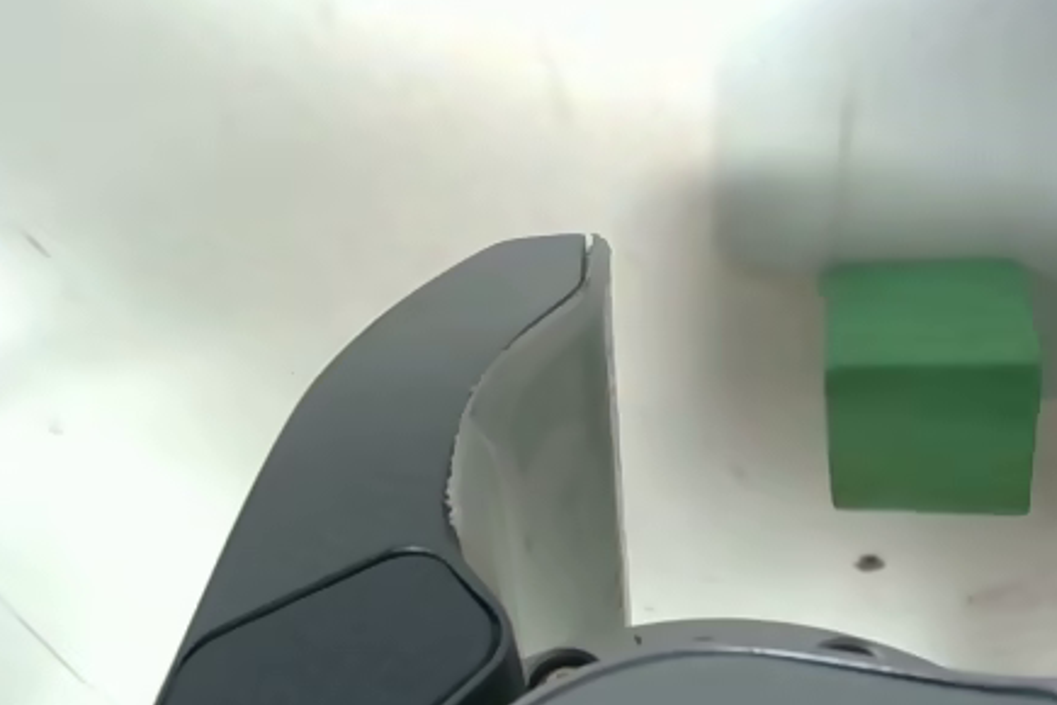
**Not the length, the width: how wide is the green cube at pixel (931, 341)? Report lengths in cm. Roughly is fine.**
approximately 4 centimeters

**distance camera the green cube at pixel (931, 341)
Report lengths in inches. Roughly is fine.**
approximately 7 inches

